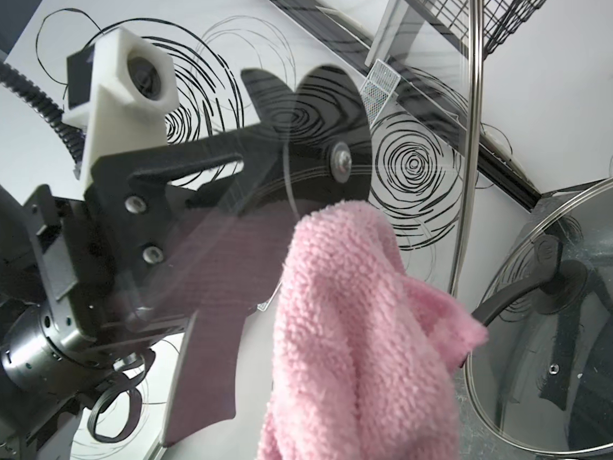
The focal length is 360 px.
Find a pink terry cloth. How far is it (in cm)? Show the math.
Pixel: (375, 337)
Endpoints: (269, 402), (456, 411)
Size in the image = √((456 − 269)² + (411 − 402)²) = 187 px
True size ≈ 4.4 cm
Depth = focal length × true size / size in the image = 360 × 4.4 / 187 = 8.5 cm
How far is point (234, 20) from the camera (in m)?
0.671
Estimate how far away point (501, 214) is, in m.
0.775
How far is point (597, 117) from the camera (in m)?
0.528
